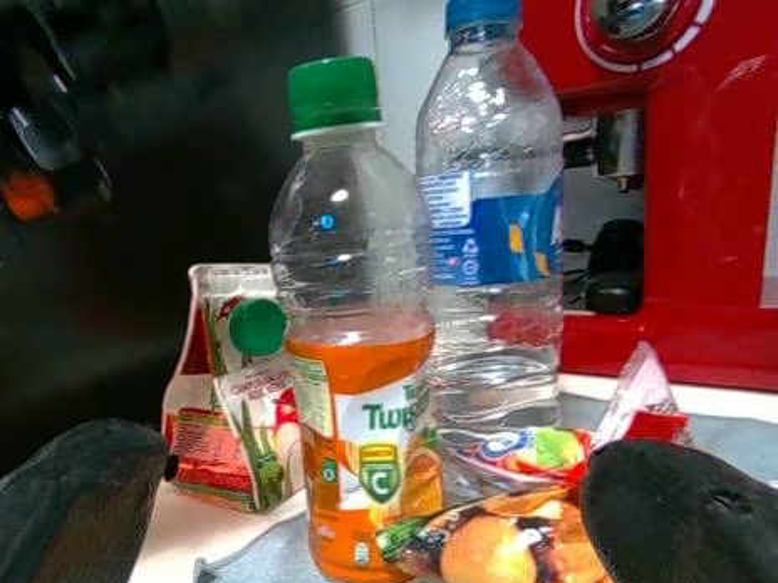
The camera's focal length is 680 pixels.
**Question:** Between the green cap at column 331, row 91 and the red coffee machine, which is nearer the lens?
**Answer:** The green cap.

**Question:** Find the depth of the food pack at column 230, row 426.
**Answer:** Approx. 31.4 cm.

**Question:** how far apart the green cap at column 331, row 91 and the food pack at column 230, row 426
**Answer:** Approx. 15.4 cm.

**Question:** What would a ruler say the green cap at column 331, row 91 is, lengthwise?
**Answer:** Approx. 3.0 cm.

